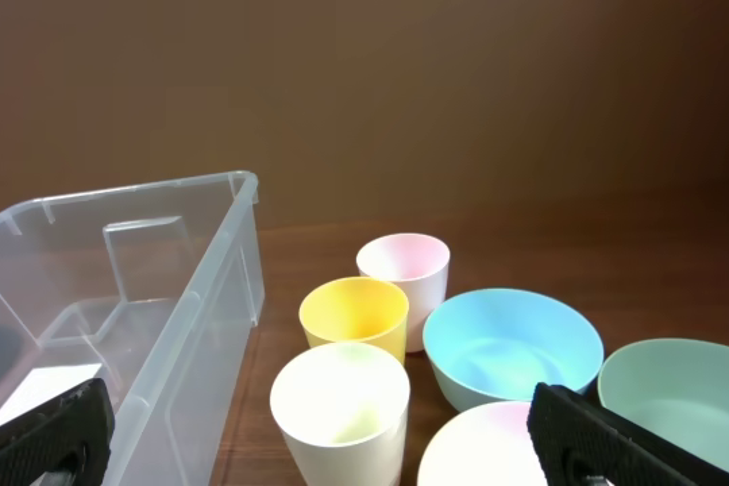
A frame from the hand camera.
Horizontal direction for moving the mint green round bowl at (682,385) to the blue bowl at (508,339)? (left/right)
=> Left
Quick check: if the gripper pushes 100 mm straight ahead, do the fingertips go beyond the blue bowl at (508,339)? Reply YES or NO.
=> NO
